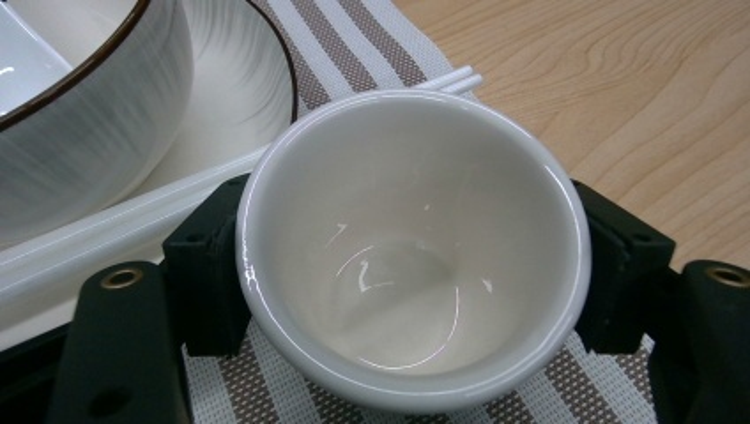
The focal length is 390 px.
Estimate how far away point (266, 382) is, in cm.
12.0
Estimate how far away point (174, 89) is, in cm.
10.9
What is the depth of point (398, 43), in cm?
19.5
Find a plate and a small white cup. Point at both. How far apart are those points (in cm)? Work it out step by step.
Plate: at (239, 87), depth: about 16.3 cm
Small white cup: at (411, 239), depth: about 12.0 cm
Difference across the image: about 9.3 cm
Depth difference = 16.3 - 12.0 = 4.3 cm
Straight-line distance = sqrt(difference across the image^2 + depth difference^2) = sqrt(9.3^2 + 4.3^2) = 10.2 cm
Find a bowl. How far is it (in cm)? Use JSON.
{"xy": [80, 106], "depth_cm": 8.2}
